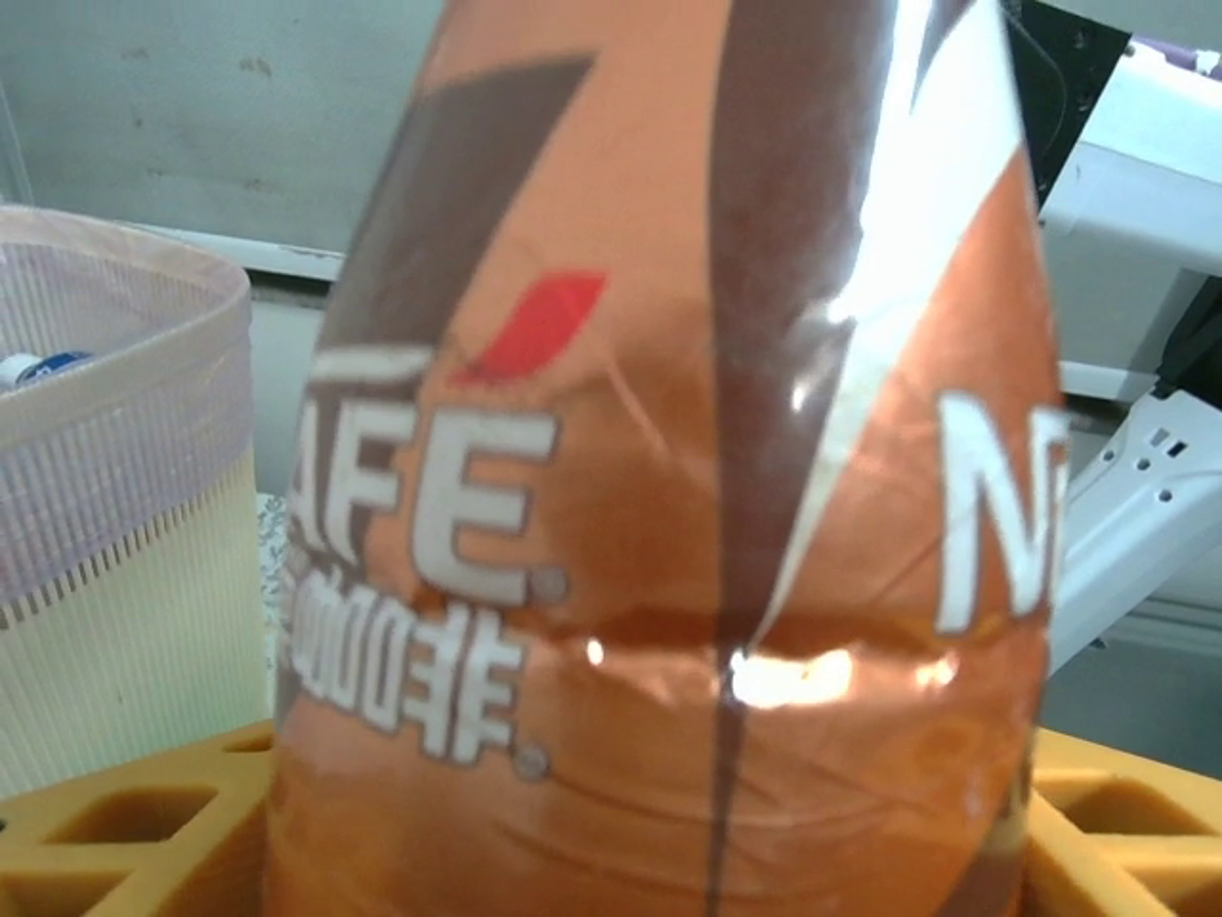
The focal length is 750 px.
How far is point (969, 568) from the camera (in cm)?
5.7
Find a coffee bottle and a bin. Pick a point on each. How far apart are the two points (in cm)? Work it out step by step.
Coffee bottle: pixel (669, 480), depth ≈ 5.3 cm
Bin: pixel (115, 480), depth ≈ 32.3 cm
Offset across the image ≈ 21.6 cm
Depth offset = 32.3 - 5.3 = 27.0 cm
Distance = √(offset across the image² + depth offset²) = √(21.6² + 27.0²) = 34.6 cm
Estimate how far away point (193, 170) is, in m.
0.691
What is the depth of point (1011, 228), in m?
0.058
